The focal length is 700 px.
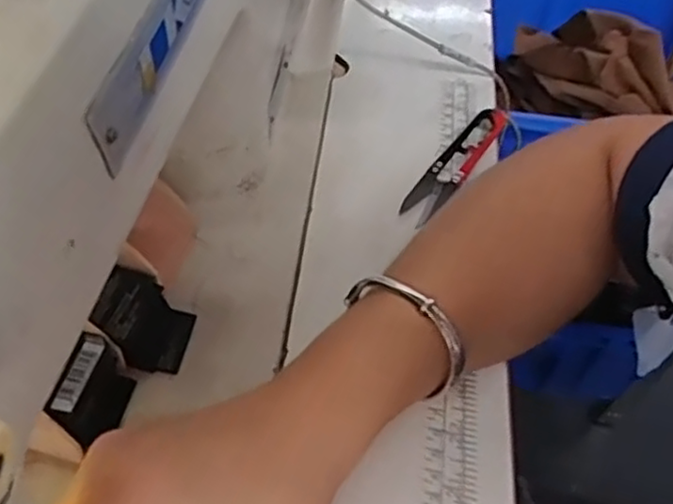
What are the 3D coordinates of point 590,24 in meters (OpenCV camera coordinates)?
(0.244, -0.220, 0.683)

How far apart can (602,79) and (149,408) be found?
19.75 inches

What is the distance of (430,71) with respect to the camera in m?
0.490

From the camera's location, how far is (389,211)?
16.44 inches

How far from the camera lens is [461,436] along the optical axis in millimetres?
339

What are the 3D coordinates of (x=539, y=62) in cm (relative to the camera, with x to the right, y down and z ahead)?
(19.9, -18.7, 69.5)

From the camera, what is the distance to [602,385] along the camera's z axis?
957 millimetres

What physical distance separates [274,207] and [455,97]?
6.10 inches

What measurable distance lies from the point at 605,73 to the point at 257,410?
51.0 centimetres

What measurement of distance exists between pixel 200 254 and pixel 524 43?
0.494 metres

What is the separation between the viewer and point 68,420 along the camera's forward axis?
289 mm

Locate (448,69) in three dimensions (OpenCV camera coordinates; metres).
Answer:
(0.078, -0.129, 0.492)

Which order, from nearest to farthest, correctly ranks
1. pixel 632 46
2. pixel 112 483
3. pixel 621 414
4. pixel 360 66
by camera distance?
pixel 112 483
pixel 360 66
pixel 632 46
pixel 621 414

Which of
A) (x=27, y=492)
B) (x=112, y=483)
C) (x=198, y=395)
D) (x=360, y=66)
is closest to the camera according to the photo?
(x=112, y=483)

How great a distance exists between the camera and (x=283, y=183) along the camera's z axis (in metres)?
0.425

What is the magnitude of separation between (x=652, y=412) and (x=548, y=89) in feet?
2.033

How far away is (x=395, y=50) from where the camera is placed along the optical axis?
0.488 m

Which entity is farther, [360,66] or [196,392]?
[360,66]

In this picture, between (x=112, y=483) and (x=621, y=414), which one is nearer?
(x=112, y=483)

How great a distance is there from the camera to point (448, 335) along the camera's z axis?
299mm

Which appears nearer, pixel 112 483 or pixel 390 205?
pixel 112 483

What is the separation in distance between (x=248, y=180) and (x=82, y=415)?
172 mm

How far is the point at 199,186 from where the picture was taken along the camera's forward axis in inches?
15.58
